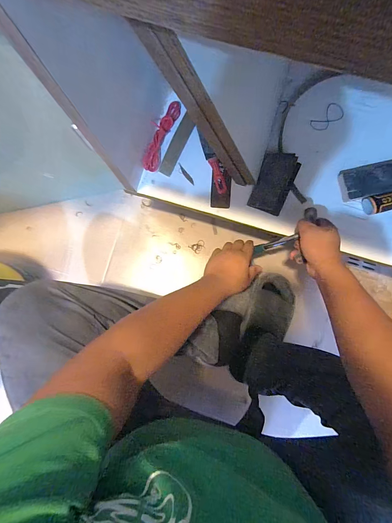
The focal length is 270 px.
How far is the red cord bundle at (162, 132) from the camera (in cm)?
56.8
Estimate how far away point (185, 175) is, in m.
0.577
